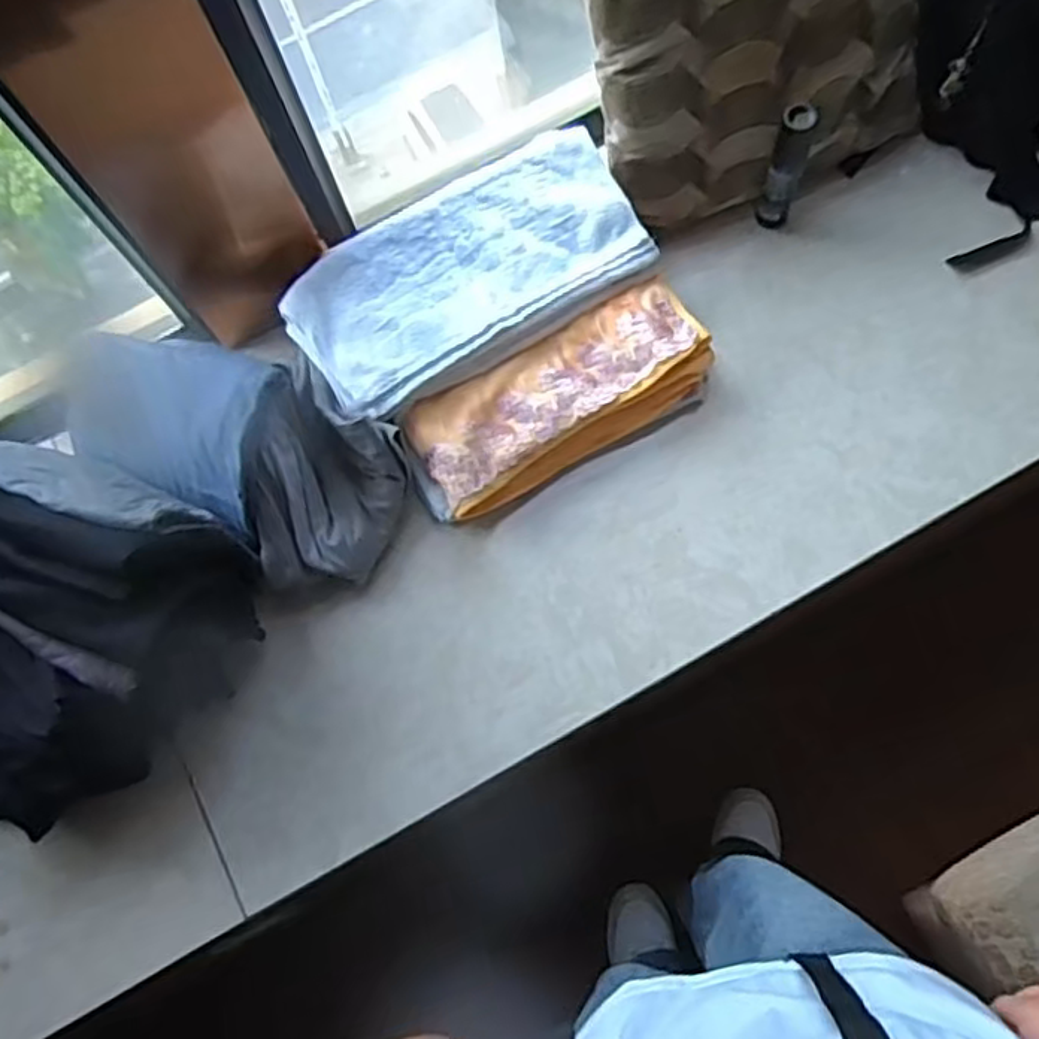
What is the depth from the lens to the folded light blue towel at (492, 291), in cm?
96.2
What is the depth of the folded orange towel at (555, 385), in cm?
96.6
